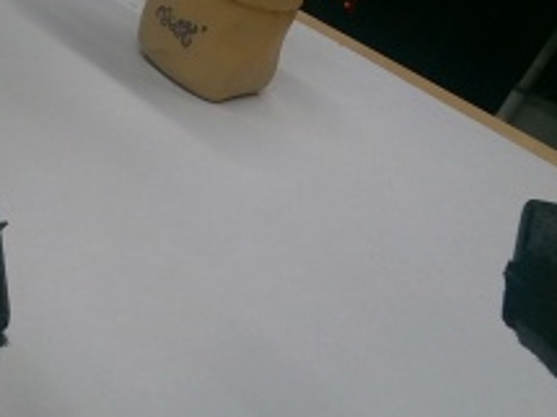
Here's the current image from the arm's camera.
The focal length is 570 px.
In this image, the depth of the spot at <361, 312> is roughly 0.221 metres.
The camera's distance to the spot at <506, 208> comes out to 0.335 metres.
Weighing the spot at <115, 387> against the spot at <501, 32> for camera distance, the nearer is the spot at <115, 387>.
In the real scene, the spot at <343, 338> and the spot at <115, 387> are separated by 0.084 metres, point to point.
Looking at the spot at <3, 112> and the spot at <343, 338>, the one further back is the spot at <3, 112>.
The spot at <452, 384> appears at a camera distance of 0.208 metres.
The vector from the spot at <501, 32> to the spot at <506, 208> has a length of 1.431 metres.
